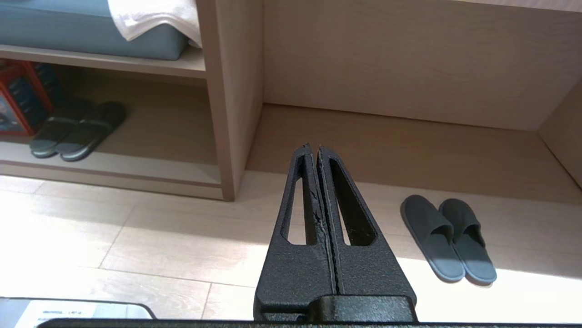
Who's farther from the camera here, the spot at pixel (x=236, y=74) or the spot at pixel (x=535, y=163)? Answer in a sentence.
Looking at the spot at pixel (x=236, y=74) and the spot at pixel (x=535, y=163), the one further back is the spot at pixel (x=535, y=163).

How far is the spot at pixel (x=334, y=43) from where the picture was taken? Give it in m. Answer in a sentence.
From the lens, the spot at pixel (x=334, y=43) is about 1.056 metres away.

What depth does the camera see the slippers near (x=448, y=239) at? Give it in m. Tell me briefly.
The scene depth at the slippers near (x=448, y=239) is 0.823 metres.

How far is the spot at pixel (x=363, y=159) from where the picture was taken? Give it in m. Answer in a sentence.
In this image, the depth of the spot at pixel (x=363, y=159) is roughly 1.058 metres.

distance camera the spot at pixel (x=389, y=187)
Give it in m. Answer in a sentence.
The camera is separated from the spot at pixel (x=389, y=187) by 0.973 metres.

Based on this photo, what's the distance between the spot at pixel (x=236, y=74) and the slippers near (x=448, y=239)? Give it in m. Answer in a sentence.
From the spot at pixel (x=236, y=74) to the slippers near (x=448, y=239) it is 0.727 metres.

